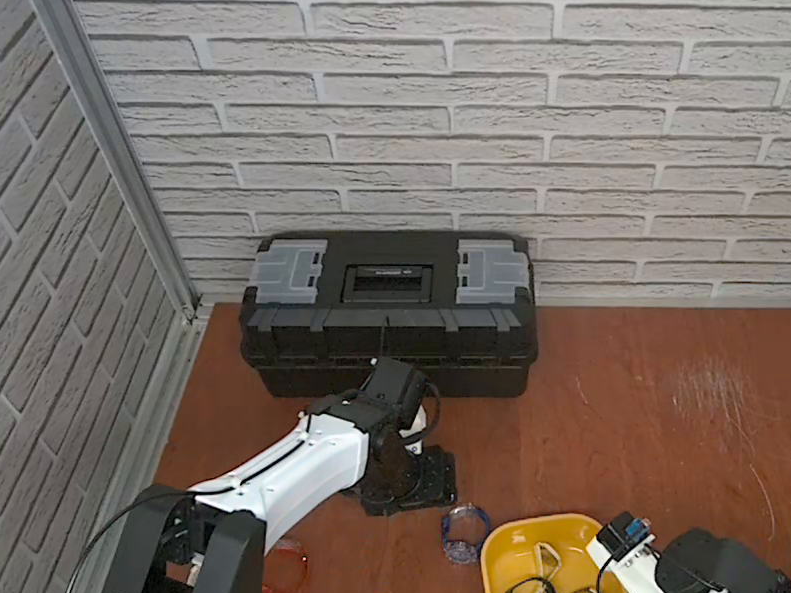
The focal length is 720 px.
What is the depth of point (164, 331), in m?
1.213
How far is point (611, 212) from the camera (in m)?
1.140
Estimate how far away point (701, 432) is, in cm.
107.0
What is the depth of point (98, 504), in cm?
101.9
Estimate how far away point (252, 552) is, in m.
0.479
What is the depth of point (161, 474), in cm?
102.6
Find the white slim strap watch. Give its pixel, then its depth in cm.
(549, 562), 91.1 cm
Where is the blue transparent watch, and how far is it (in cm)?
(464, 524), 97.1 cm
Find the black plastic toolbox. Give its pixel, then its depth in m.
(323, 314), 0.977 m
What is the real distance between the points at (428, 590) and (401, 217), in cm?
57.0
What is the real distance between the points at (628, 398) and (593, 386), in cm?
5.7
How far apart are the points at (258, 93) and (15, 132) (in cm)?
29.4
